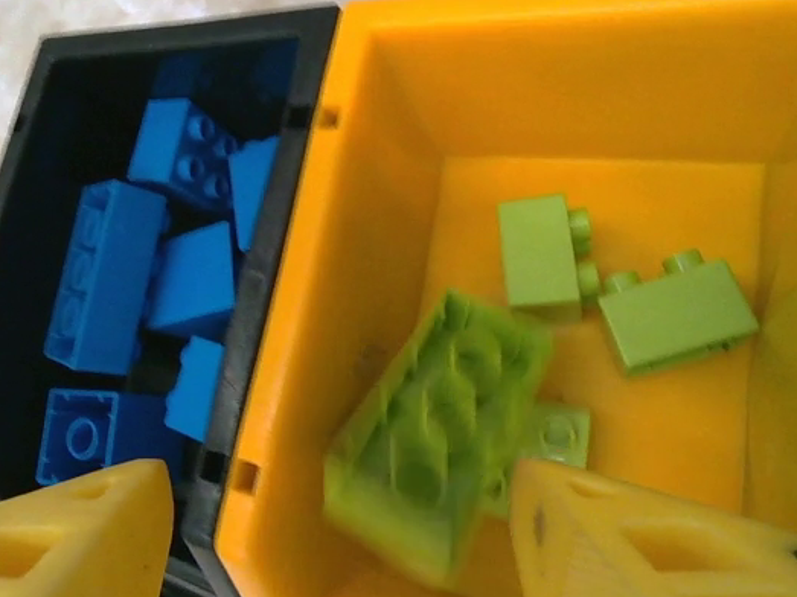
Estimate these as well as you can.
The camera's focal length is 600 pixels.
> The orange-yellow plastic bin at x=535, y=92 would linger in the frame longest under a pan in which direction, right or left?
Right.
> If you swept your gaze across the photo from one side edge to the other, which edge, left or right, should you start from to reach the black plastic bin at x=256, y=280 as late as possible?
Right.
